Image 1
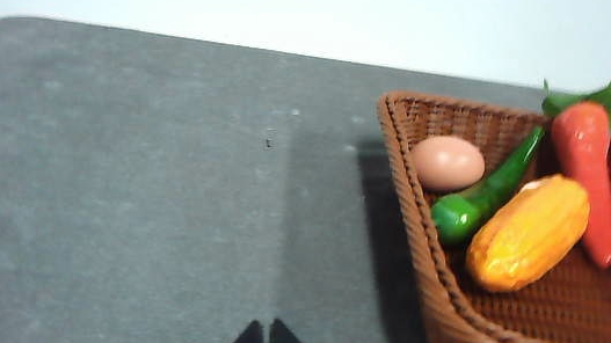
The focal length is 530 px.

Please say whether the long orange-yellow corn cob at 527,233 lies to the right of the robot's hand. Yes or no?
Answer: Yes
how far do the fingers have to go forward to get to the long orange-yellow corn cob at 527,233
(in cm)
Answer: About 17.9 centimetres along the axis.
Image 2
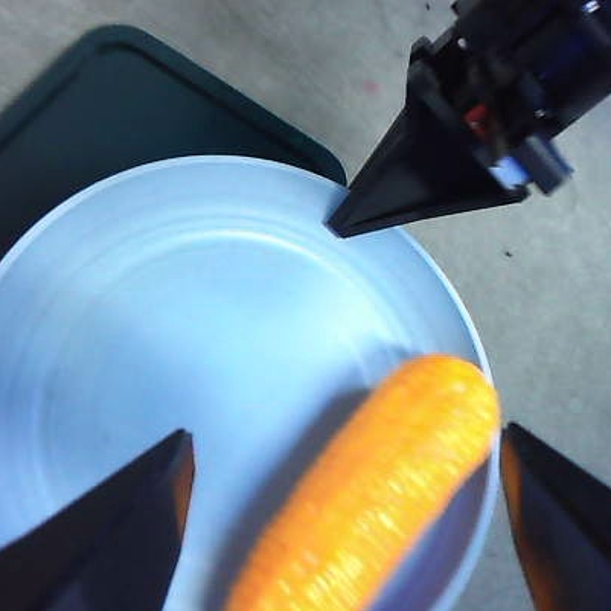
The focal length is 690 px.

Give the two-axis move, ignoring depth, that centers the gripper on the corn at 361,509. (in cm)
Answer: Go 0.3 centimetres right and 8.8 centimetres down.
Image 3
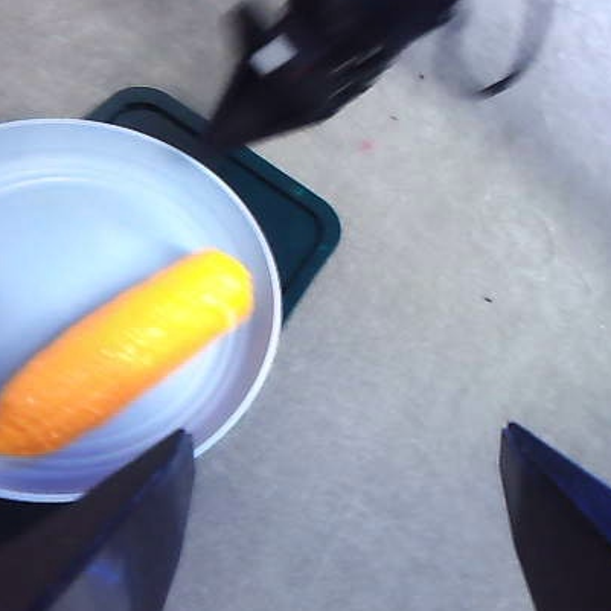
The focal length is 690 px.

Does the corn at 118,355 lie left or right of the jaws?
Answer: It's left for the corn at 118,355.
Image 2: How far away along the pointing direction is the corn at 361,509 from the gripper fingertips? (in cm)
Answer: 9.3 centimetres or so.
